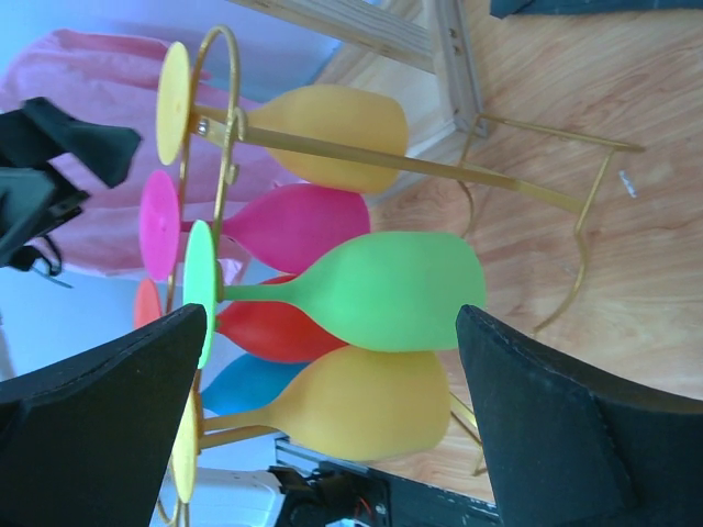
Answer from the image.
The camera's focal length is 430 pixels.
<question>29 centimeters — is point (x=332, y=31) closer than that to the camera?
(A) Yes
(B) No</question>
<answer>(B) No</answer>
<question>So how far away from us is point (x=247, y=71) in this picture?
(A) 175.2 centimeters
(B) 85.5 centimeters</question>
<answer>(B) 85.5 centimeters</answer>
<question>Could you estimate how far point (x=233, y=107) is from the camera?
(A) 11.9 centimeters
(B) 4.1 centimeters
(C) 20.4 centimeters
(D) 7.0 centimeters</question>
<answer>(C) 20.4 centimeters</answer>
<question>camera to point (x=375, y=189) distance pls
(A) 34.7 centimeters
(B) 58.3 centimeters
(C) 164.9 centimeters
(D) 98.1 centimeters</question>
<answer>(A) 34.7 centimeters</answer>
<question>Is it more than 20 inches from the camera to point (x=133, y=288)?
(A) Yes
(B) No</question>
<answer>(A) Yes</answer>
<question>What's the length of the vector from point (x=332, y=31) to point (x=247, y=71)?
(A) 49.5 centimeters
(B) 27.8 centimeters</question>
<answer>(A) 49.5 centimeters</answer>
